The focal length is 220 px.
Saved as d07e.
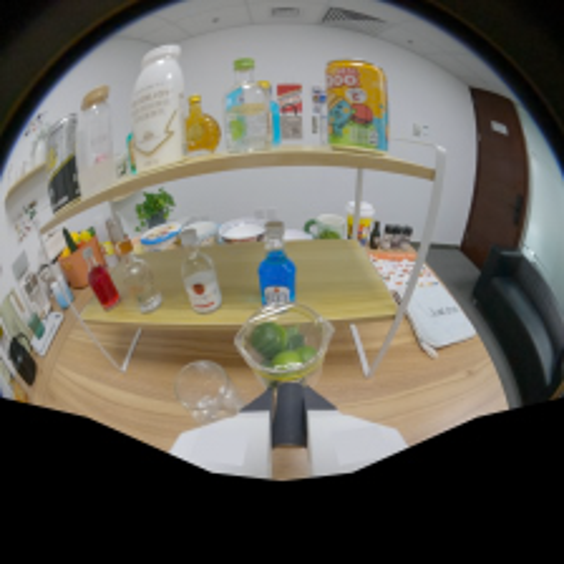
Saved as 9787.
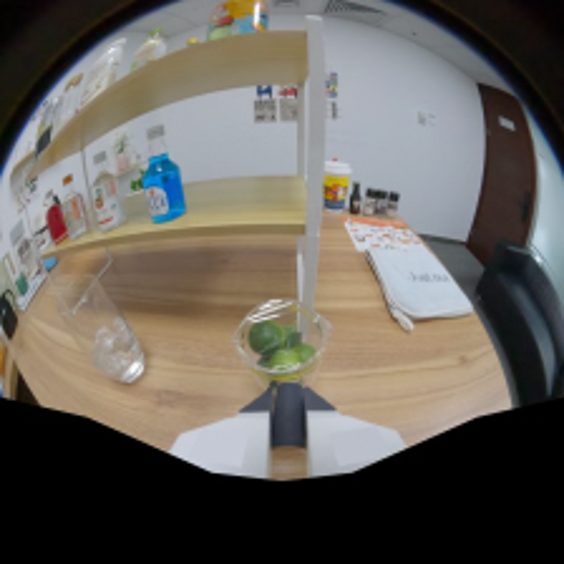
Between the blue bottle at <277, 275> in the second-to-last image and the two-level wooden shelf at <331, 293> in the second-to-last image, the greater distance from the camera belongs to the two-level wooden shelf.
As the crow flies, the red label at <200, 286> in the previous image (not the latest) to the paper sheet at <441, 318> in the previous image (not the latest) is 48.9 centimeters.
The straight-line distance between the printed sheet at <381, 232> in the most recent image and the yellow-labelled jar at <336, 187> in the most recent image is 17.3 centimeters.
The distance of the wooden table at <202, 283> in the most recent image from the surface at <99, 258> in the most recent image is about 40.5 centimeters.
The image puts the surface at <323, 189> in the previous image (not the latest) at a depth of 189.4 centimeters.
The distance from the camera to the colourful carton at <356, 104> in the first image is 11.8 centimeters.
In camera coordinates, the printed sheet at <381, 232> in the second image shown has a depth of 51.5 centimeters.
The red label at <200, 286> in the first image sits 22.2 centimeters from the camera.
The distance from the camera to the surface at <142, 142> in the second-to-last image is 12.6 centimeters.
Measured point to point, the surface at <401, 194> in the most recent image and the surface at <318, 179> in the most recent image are 221.3 centimeters apart.
